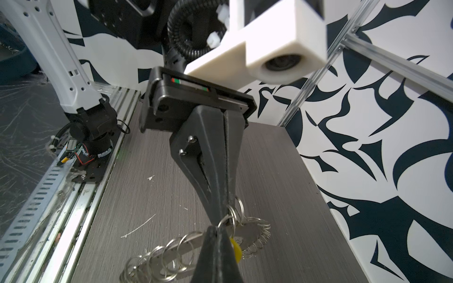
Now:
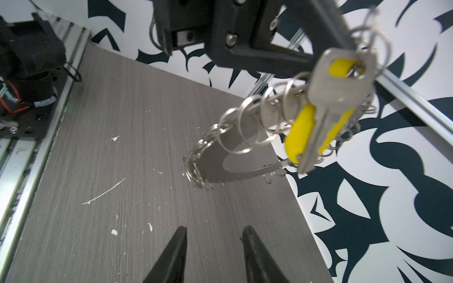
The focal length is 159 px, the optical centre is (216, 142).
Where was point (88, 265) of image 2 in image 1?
out of view
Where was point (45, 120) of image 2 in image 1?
[103, 167]
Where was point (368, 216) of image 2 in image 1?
out of view
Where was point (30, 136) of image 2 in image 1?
[92, 181]
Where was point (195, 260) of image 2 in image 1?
out of view
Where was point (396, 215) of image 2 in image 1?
out of view
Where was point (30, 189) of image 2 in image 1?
[88, 223]
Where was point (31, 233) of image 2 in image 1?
[84, 260]
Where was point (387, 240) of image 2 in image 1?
out of view
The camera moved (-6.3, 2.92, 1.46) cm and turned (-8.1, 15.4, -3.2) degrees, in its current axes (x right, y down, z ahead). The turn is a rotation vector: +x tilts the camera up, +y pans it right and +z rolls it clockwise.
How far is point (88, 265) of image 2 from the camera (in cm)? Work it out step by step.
Match in image 1: out of view, so can't triangulate
Estimated depth ~ 24.7 cm
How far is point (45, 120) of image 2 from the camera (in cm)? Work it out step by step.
Match in image 1: (103, 167)
Lens distortion: small
Corrected for the turn = (103, 167) rotated by (8.1, -15.4, 3.2) degrees = (22, 139)
Shift in x = 22 - 45 = -23 px
Pixels from centre = 22 - 216 = -194 px
Depth = (focal length * move right - pixels from centre * move ahead) / shift = (159 * (-6.3) - (-194) * 1.46) / (-23) = (-1001.7 - (-283.24)) / (-23) = -718.46 / (-23) = 31.2 cm
